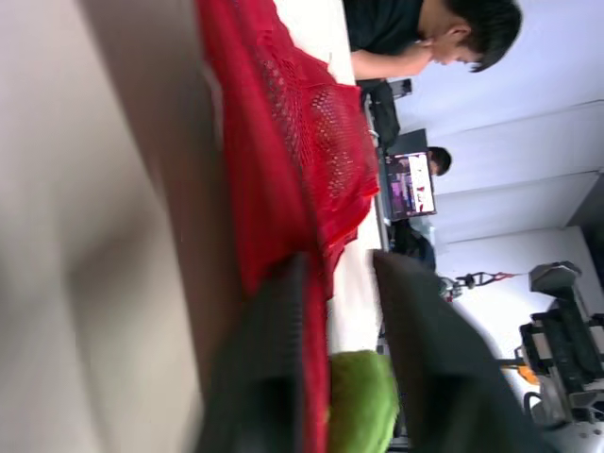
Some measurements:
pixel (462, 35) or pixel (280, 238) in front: pixel (280, 238)
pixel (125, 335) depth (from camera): 102 mm
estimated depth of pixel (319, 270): 103 mm
